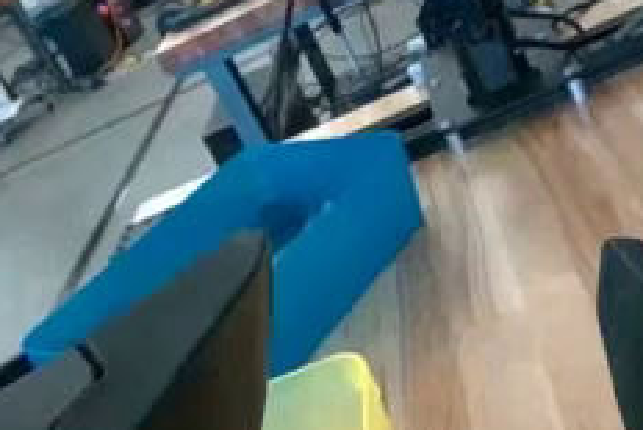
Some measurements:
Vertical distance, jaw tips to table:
9 inches
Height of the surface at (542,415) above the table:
0 inches
